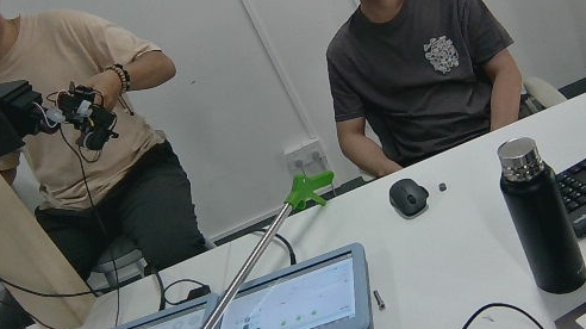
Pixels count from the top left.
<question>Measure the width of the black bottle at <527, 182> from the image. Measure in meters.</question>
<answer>0.064 meters wide.</answer>
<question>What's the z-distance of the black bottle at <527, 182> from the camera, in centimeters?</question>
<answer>About 69.8 centimeters.</answer>
